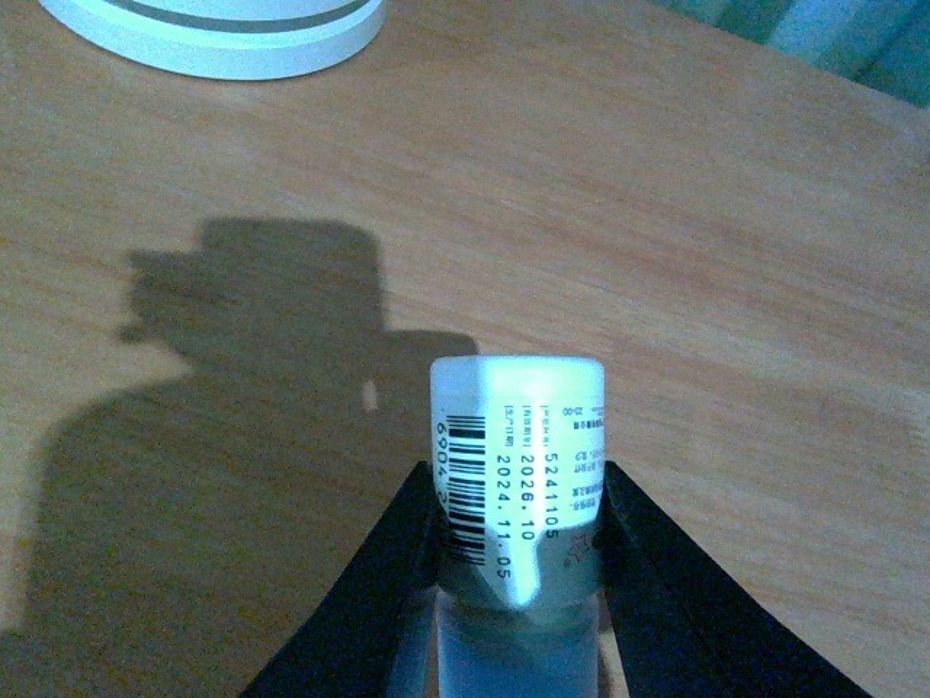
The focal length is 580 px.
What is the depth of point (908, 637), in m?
0.150
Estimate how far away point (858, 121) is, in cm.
28.8
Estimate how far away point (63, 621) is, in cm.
10.9
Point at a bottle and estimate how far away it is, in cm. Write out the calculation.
Location: (518, 420)
Endpoints: (443, 527), (595, 527)
Apparent size = 595 - 443 = 152 px
Actual size ≈ 2.3 cm
Distance from the camera = focal length * actual size / apparent size = 580 * 2.3 / 152 = 8.8 cm
